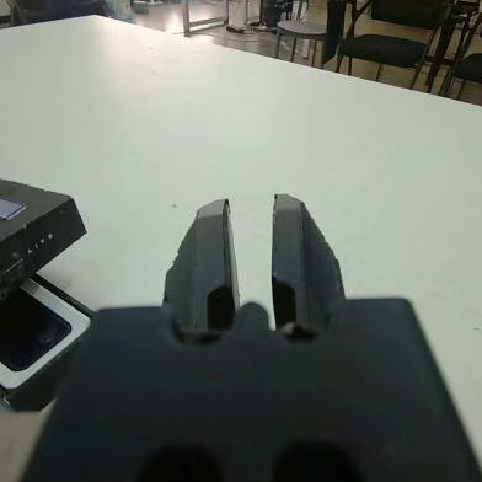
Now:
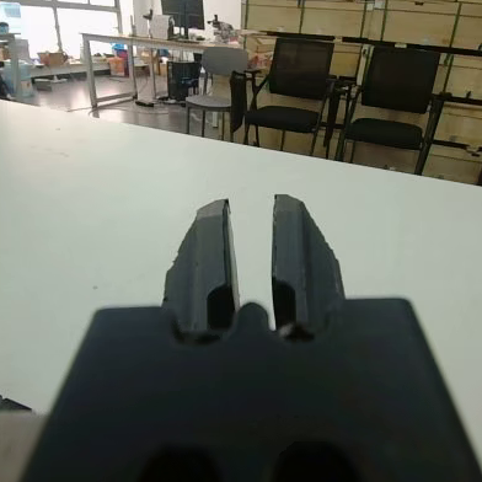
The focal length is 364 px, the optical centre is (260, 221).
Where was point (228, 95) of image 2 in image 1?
[323, 20]
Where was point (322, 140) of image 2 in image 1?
[425, 77]
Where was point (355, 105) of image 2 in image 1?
[473, 37]
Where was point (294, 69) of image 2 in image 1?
out of view
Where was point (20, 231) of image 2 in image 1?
[110, 145]
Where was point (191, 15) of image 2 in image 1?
out of view
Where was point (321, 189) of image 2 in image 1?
[420, 129]
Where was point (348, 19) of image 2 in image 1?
out of view
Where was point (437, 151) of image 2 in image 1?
out of view
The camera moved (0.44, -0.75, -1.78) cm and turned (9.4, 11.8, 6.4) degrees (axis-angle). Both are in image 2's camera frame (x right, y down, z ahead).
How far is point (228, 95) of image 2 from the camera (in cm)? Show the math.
Match in image 1: (323, 20)
Lens distortion: small
Corrected for the turn = (323, 20) rotated by (-9.4, -11.8, -6.4) degrees = (228, 92)
Disparity in y = 92 - 95 = -3 px, too small to triangulate
Estimated depth ≈ 257.5 cm
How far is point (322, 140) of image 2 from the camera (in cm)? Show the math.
Match in image 1: (425, 77)
Lens distortion: small
Corrected for the turn = (425, 77) rotated by (-9.4, -11.8, -6.4) degrees = (324, 138)
Disparity in x = 324 - 322 = 2 px, too small to triangulate
Estimated depth ≈ 255.3 cm
